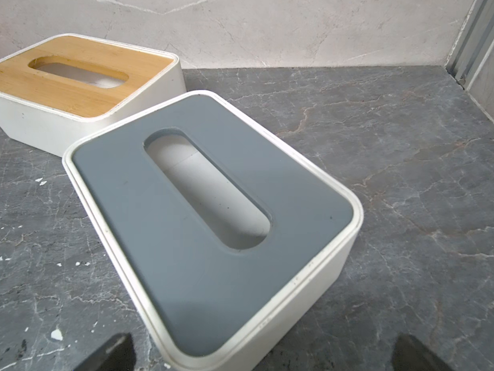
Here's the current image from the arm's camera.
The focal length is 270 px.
(1) What's the left-right separation from the fingertips to the grey lid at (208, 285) in centimetres? Format: JSON Count right as positive.
Solution: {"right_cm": -2.9}
(2) If the gripper moves 2 cm in the direction it points, is it still short of the grey lid, or not? Format: JSON
Solution: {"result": true}
